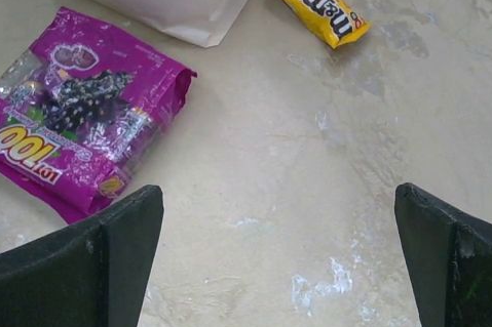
<question>The purple packet at (67, 123) width? (in centimetres) No need to be exact. Don't use digits.</question>
<answer>fourteen centimetres</answer>
<question>Where along the depth axis is the purple packet at (67, 123), counting from the camera? (in centimetres) No need to be exact. Don't use digits.</question>
<answer>thirty-four centimetres</answer>
<question>Estimate the camera's range to the yellow candy bag at (316, 4). (in centimetres) No need to be exact. Don't use digits.</question>
<answer>forty-five centimetres</answer>
<question>I'd like to know the distance between the yellow candy bag at (316, 4) and the purple packet at (67, 123). (in centimetres) No need to be exact. Don't use digits.</question>
<answer>twenty-nine centimetres</answer>
